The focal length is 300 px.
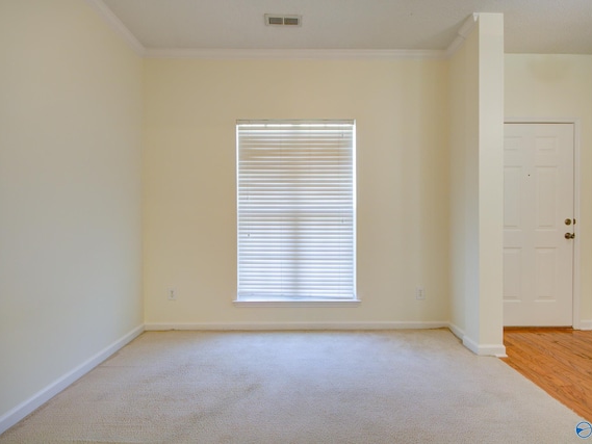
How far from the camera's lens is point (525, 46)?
9.05 ft

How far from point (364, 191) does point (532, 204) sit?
5.62ft

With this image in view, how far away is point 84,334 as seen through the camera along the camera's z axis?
219cm

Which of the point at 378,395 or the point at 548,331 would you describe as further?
the point at 548,331

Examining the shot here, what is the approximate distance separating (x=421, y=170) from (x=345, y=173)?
750 mm

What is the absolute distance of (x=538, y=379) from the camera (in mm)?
1999

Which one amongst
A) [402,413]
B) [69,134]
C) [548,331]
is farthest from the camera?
[548,331]

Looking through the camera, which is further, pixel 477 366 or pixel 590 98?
pixel 590 98

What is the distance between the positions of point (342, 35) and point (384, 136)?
98cm

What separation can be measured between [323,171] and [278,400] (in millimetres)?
2017

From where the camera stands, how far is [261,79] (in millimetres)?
2925

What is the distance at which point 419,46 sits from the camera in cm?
278

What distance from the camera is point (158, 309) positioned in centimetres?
299

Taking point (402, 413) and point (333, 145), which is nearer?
point (402, 413)

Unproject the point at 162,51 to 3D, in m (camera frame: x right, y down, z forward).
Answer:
(-1.29, -1.65, 2.92)

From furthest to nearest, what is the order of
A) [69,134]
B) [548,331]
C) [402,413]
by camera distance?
[548,331]
[69,134]
[402,413]

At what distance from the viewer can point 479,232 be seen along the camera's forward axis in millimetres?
2342

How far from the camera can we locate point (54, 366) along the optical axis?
194 cm

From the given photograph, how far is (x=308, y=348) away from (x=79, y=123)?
2445 mm

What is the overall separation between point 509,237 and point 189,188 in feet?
10.6

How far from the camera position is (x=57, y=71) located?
1.97 metres

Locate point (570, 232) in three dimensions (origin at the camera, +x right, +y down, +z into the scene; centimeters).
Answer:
(279, 10, 290)

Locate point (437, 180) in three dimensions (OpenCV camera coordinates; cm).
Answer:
(141, -41, 288)
